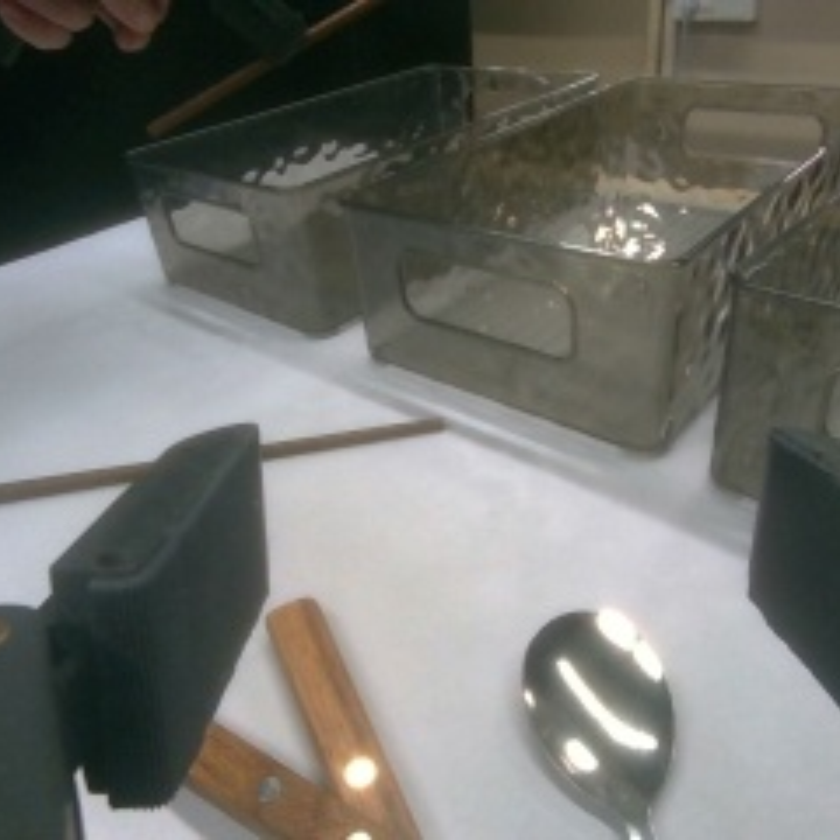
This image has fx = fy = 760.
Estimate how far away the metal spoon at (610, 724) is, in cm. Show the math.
Physical span ≈ 3.3 cm
Edges: (541, 742), (670, 710)
Span in the image = √((670 − 541)² + (742 − 710)²) = 133 px
Depth = focal length × physical span / span in the image = 760 × 3.3 / 133 = 18.9 cm
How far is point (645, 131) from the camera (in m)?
0.485
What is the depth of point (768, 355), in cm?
22.5
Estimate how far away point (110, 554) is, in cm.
6.7
